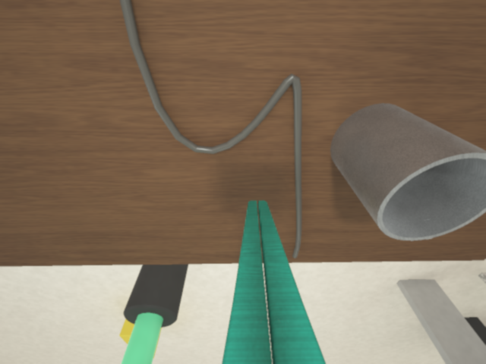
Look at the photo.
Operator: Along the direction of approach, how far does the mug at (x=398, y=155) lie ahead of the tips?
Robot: Roughly 0.7 centimetres
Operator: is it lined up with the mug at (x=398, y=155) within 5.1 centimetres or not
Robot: No
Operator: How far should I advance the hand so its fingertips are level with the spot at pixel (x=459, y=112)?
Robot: Roughly 7.5 centimetres
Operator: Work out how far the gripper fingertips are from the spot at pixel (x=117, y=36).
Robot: Roughly 14.7 centimetres
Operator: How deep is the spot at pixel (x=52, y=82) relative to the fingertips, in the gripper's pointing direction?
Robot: Roughly 7.3 centimetres
